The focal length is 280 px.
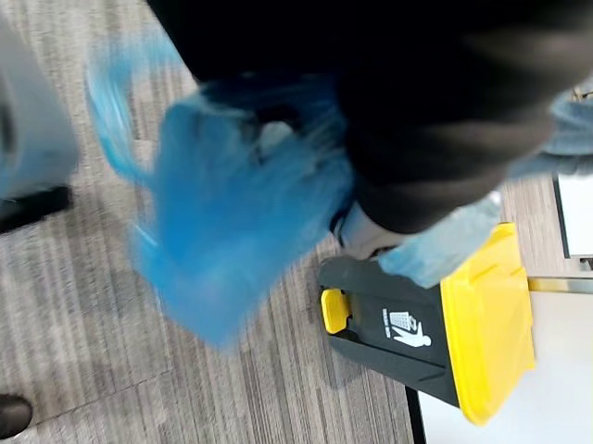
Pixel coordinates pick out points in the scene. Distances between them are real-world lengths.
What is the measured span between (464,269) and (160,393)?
23.33 inches

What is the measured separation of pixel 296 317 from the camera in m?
0.742

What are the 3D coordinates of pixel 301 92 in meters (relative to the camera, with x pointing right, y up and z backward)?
(-0.001, 0.039, -0.080)

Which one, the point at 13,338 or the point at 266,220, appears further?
the point at 13,338

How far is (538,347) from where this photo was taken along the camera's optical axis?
680 millimetres

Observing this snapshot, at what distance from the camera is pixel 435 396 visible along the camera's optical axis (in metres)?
0.539

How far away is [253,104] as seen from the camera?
8.2cm

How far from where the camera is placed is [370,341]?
0.677 metres

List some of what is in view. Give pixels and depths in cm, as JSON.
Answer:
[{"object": "large trash can", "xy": [436, 325], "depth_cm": 51.0}, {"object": "blue bag", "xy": [222, 231], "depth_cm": 10.6}]

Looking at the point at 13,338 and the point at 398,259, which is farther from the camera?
the point at 13,338

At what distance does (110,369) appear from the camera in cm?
48.9

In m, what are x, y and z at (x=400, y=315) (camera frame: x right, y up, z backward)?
(0.197, -0.179, -0.581)

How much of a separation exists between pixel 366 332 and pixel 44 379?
609 mm

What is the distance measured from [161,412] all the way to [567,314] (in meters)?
0.878

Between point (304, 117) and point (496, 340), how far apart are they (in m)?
0.577

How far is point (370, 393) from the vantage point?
89.4 cm

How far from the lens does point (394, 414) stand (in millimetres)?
959

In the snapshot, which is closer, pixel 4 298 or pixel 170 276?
pixel 170 276
